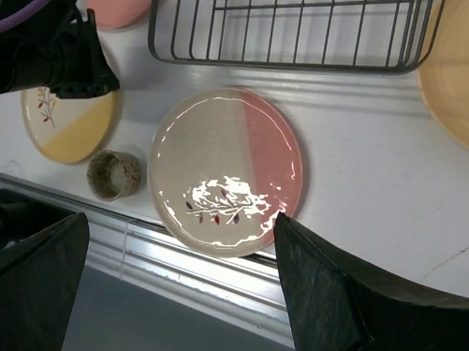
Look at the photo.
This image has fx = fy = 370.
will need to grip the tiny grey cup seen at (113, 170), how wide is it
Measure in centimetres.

7.8 cm

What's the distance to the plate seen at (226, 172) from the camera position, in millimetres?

456 mm

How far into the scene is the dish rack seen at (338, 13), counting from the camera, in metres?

0.385 m

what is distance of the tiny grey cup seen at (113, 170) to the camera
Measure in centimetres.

54.6 cm

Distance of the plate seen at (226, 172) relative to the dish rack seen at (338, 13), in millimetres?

214 mm

